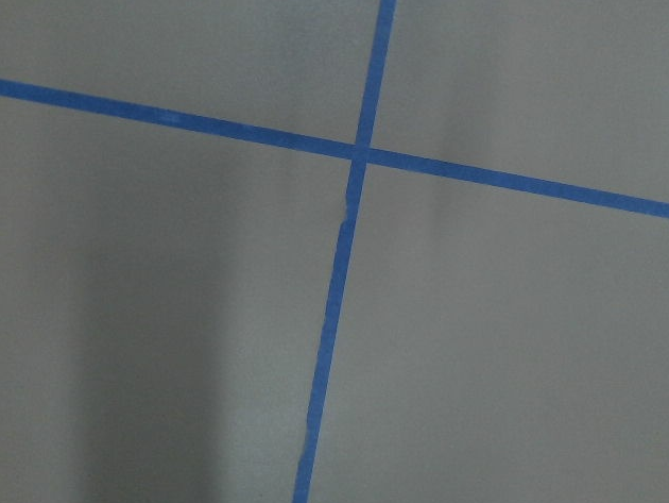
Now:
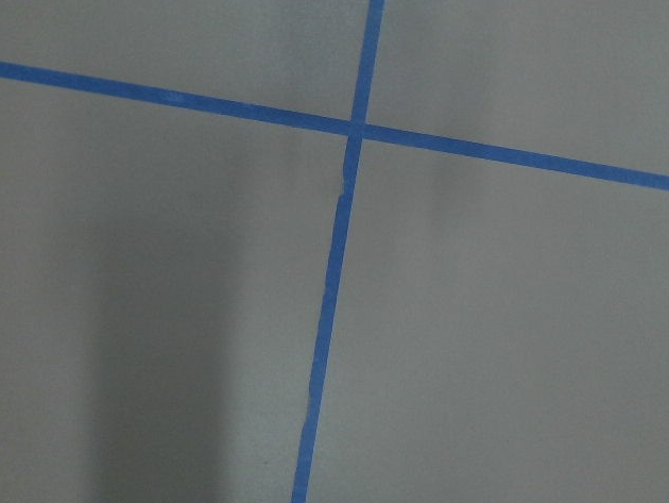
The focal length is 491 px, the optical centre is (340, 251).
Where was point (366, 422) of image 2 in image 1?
[366, 453]
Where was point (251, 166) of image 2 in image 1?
[250, 190]
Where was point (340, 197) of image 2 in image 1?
[342, 223]
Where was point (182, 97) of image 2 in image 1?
[178, 117]
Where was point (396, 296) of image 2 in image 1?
[398, 325]
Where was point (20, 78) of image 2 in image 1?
[5, 94]
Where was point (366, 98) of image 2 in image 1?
[371, 121]
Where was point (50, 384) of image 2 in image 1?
[38, 415]
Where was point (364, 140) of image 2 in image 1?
[369, 165]
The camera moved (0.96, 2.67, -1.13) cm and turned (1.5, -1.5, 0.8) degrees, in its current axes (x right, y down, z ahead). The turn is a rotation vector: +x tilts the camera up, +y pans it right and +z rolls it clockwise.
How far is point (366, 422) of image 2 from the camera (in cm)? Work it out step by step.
Match in image 1: (366, 453)
Lens distortion: small
Corrected for the turn = (366, 453) rotated by (-1.5, 1.5, -0.8) degrees = (382, 468)
Shift in y = 468 − 422 = 46 px
Pixels from centre = 468 − 251 = 217 px
Depth = (focal length × move down − pixels from centre × move ahead) ÷ shift = (491 × 2.67 − 217 × (-1.13)) ÷ 46 = (1310.97 − (-245.21)) ÷ 46 = 1556.18 ÷ 46 = 33.8 cm
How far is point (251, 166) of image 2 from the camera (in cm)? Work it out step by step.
Match in image 1: (250, 190)
Lens distortion: small
Corrected for the turn = (250, 190) rotated by (-1.5, 1.5, -0.8) degrees = (263, 204)
Shift in y = 204 − 166 = 38 px
Pixels from centre = 204 − 251 = -47 px
Depth = (focal length × move down − pixels from centre × move ahead) ÷ shift = (491 × 2.67 − (-47) × (-1.13)) ÷ 38 = (1310.97 − 53.11) ÷ 38 = 1257.86 ÷ 38 = 33.1 cm
